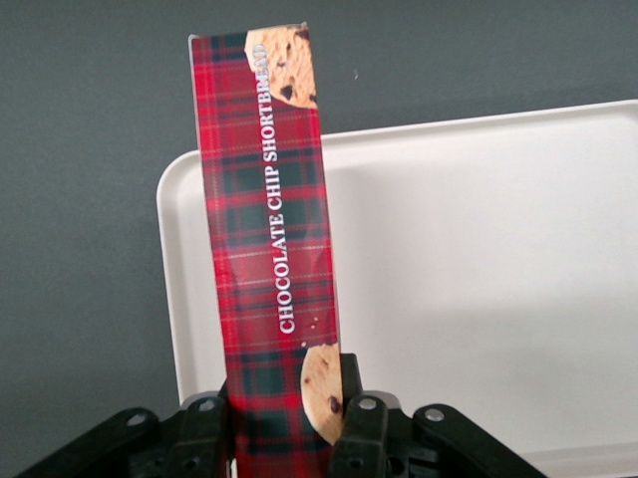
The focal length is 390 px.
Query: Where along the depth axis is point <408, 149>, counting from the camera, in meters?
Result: 0.292
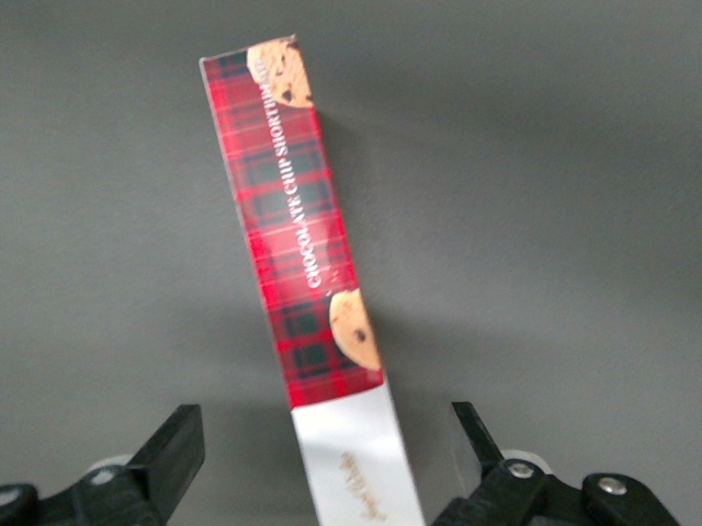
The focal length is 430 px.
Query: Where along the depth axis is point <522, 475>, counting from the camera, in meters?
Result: 0.100
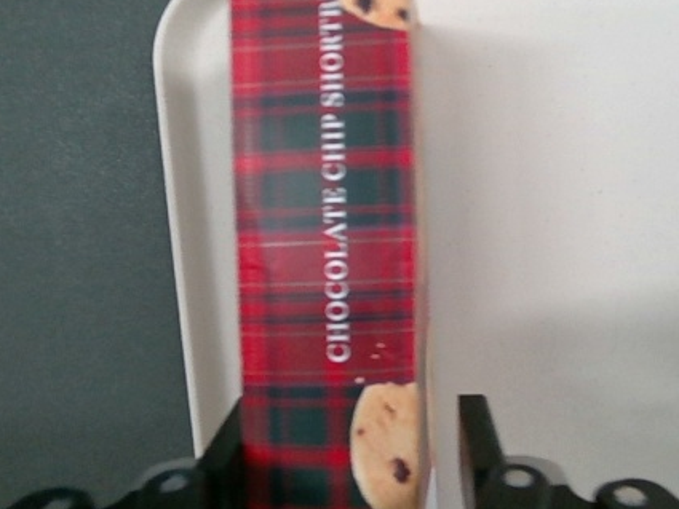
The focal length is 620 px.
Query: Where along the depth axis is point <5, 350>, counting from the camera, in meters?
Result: 0.229
